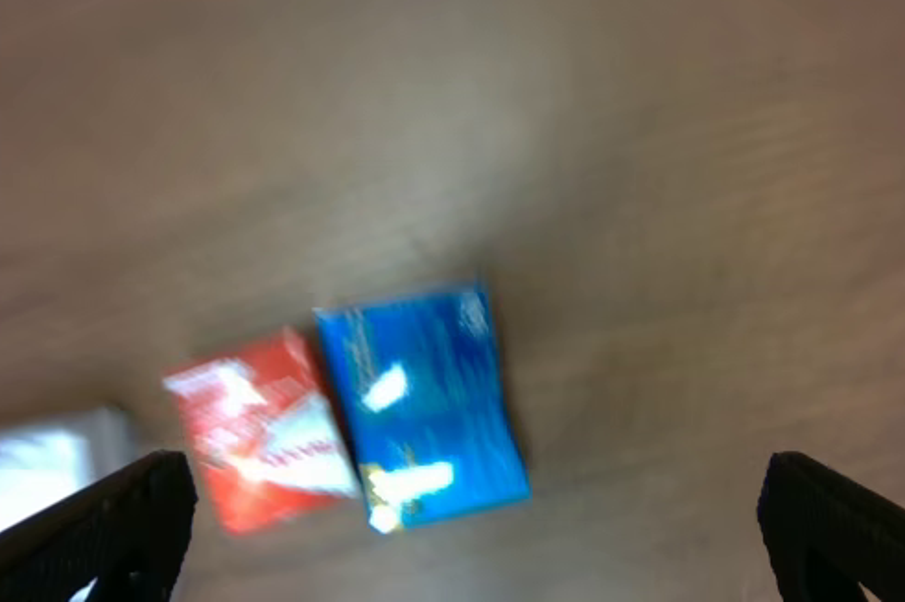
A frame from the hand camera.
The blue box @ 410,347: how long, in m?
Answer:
0.112 m.
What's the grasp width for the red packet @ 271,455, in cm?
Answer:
6.9 cm.
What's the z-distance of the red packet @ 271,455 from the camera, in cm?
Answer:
29.6 cm.
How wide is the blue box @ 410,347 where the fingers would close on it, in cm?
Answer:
7.6 cm.
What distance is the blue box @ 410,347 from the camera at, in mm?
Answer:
292 mm.
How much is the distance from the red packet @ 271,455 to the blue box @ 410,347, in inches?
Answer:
3.5 in.
